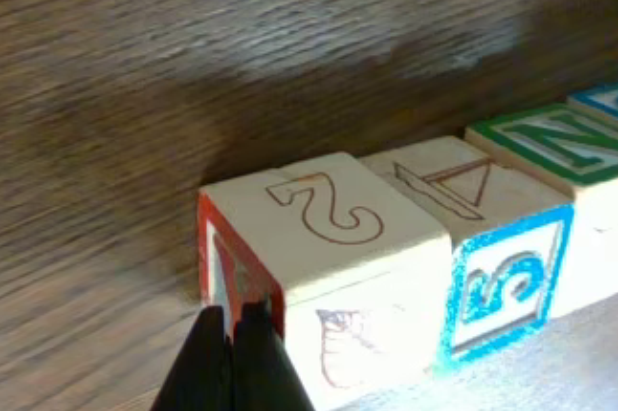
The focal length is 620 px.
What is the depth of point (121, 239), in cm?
10.7
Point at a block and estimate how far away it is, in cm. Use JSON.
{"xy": [507, 218], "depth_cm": 10.6}
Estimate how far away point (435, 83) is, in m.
0.125
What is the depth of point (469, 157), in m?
0.124
